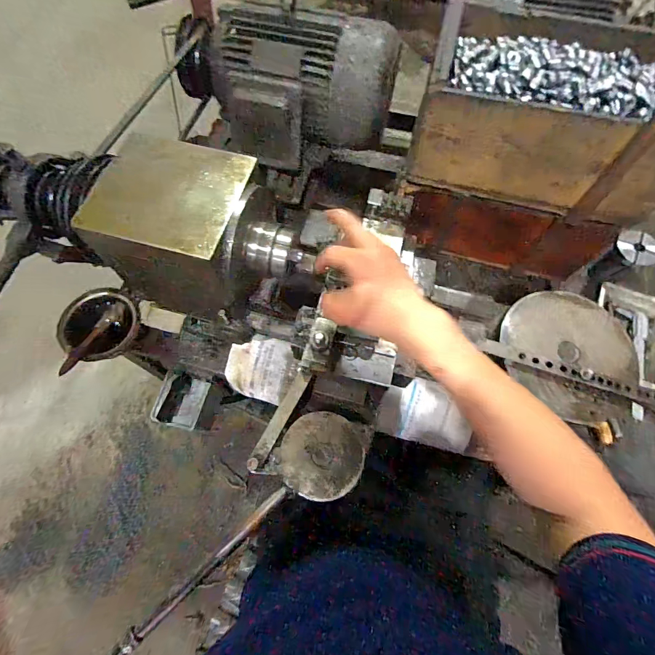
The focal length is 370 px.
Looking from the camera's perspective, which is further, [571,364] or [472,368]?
[571,364]

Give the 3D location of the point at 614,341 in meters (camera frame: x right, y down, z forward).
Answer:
(0.408, 0.020, 0.536)

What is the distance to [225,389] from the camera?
73.0cm

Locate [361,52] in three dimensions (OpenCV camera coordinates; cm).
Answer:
(5.1, -42.6, 56.8)

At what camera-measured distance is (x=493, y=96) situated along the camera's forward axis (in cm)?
48.4

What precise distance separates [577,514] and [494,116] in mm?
476

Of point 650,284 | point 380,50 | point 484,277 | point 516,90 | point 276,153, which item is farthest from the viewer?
point 650,284

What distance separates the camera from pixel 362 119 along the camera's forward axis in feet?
2.01

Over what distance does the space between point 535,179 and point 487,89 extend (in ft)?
0.48

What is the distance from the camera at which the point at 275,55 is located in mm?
564

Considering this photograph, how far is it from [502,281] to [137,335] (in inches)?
27.38

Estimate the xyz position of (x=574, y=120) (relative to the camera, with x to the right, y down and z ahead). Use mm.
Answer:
(315, -263, 476)

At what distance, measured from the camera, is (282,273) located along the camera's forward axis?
0.47 meters

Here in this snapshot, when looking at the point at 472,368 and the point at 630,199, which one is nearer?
the point at 472,368

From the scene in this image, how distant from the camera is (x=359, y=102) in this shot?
597 mm

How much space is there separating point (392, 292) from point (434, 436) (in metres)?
0.37

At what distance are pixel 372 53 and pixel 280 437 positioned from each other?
1.920 ft

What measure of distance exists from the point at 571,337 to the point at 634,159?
244 mm

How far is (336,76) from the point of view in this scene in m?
0.58

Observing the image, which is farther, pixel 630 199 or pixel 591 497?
pixel 630 199

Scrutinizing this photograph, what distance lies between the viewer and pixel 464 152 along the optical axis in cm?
54.1

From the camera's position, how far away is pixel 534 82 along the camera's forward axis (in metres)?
0.49

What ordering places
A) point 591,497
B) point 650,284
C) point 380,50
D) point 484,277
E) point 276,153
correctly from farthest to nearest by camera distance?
point 650,284 → point 484,277 → point 276,153 → point 380,50 → point 591,497
